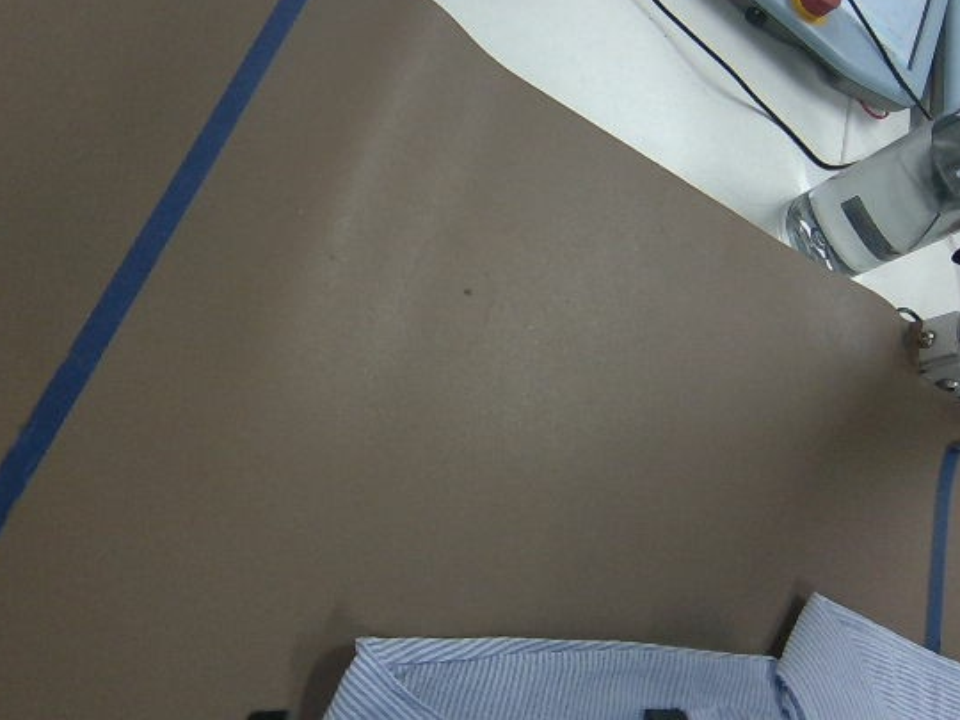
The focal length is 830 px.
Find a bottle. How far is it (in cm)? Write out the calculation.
Pixel: (907, 196)
Opposite edges: (873, 155), (921, 246)
Size in the image = √((921 - 873)² + (246 - 155)²) = 103 px
Actual size ≈ 6.6 cm
Distance = focal length · actual size / size in the image = 830 · 6.6 / 103 = 53.2 cm
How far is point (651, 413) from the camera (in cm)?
36.6
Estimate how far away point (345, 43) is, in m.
0.361
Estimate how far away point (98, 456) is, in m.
0.272
